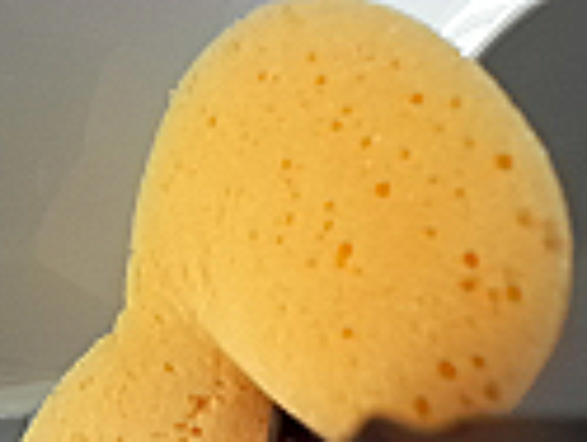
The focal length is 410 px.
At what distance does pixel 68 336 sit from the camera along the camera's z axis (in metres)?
0.256

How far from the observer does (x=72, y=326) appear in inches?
10.10

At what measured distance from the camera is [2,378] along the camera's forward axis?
0.234 metres

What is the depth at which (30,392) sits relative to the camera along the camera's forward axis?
24.1 cm
